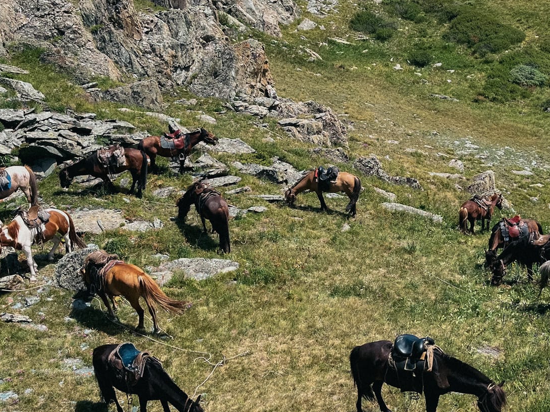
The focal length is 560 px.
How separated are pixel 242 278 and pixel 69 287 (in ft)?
14.0

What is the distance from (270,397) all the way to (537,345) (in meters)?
5.78

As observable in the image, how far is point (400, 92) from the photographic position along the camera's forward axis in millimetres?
38147

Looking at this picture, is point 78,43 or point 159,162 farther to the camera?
point 78,43

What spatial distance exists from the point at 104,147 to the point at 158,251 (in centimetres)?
527

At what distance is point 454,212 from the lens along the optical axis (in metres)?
21.5

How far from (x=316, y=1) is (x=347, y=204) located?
107ft

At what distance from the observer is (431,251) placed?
17.6 meters

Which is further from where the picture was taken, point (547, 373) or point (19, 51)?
point (19, 51)

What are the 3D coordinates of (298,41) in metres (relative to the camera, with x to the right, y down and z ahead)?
(1.84, -12.66, 42.42)

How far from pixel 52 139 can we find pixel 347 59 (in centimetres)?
2683

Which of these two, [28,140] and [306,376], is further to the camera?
[28,140]

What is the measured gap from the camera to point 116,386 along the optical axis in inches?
397

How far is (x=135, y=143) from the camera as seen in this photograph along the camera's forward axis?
20.5m

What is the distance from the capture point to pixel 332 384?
1118 cm

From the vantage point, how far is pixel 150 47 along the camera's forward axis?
31752 mm

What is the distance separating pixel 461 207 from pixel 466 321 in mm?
7564

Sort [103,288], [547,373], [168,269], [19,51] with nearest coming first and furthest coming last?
[547,373], [103,288], [168,269], [19,51]

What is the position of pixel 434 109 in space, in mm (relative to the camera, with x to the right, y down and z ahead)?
(10581, -6397, 36010)

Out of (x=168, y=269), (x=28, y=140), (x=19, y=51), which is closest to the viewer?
(x=168, y=269)

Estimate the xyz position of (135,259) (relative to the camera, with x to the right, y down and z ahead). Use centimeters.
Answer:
(-371, 142, 1558)

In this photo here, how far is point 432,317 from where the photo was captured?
13.6 meters

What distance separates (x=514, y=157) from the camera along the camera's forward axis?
96.5 feet
